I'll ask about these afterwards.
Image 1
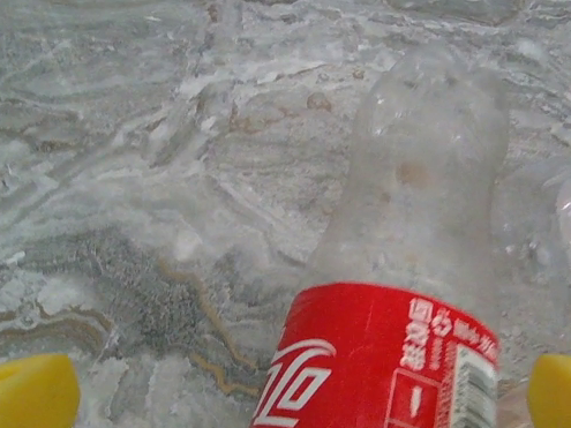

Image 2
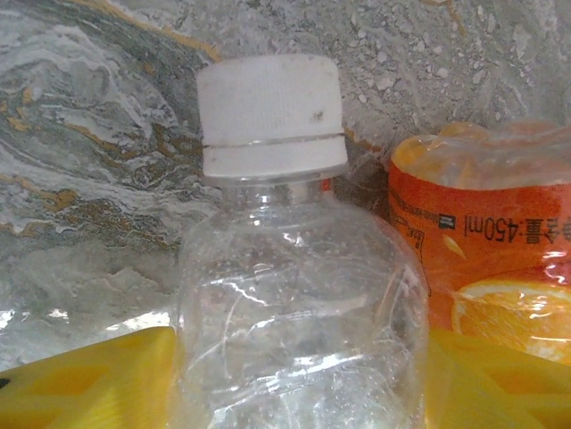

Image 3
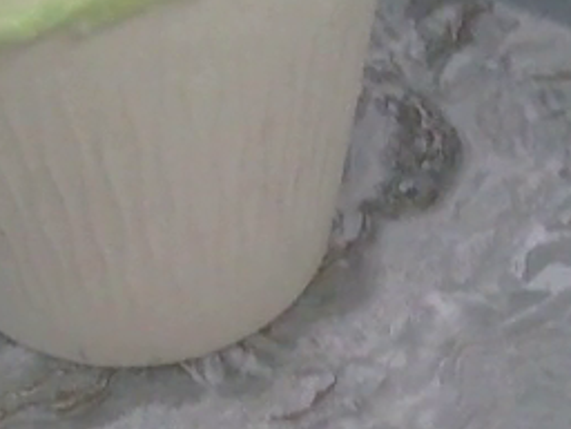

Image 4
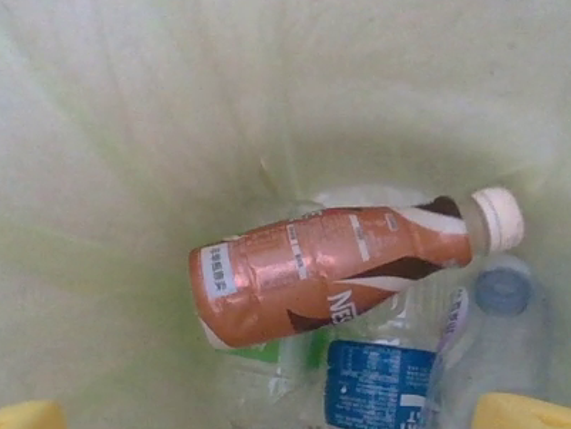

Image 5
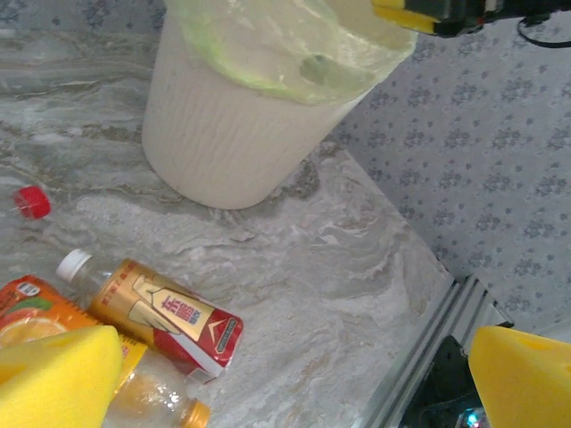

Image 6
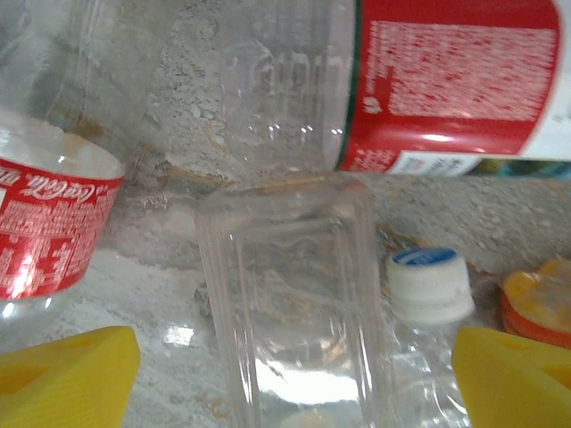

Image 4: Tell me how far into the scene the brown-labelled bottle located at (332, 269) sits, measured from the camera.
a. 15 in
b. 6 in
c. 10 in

c.

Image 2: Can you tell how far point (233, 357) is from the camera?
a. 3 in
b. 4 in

a.

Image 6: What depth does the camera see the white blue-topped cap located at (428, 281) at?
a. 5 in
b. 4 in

a.

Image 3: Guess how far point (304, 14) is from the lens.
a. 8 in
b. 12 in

b.

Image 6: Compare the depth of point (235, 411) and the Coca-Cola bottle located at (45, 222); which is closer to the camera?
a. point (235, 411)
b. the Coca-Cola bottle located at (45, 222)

b.

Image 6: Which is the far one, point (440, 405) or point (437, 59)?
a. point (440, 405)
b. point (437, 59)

a.

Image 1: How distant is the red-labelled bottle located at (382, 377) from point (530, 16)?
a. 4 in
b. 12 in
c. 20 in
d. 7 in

b.

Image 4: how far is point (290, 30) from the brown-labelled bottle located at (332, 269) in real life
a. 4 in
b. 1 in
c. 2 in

a.

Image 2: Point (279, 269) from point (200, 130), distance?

2 in.

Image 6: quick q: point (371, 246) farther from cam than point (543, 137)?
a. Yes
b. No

a.

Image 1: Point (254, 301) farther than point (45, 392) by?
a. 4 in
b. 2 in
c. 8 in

a.

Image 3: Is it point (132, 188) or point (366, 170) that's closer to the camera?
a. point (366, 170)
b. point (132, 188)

b.

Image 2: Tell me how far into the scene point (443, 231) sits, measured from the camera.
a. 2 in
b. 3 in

b.

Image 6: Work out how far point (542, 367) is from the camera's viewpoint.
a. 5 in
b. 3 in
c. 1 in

b.

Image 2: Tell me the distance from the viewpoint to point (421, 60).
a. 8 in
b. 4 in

b.

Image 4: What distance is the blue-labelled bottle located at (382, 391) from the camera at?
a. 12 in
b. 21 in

a.

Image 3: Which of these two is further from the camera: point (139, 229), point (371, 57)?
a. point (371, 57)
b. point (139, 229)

a.

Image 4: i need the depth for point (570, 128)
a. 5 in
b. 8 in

b.

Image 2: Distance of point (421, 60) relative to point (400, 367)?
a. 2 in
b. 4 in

b.

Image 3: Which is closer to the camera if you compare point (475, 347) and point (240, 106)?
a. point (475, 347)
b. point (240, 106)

b.

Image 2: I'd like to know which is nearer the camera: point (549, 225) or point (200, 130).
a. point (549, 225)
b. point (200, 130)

a.

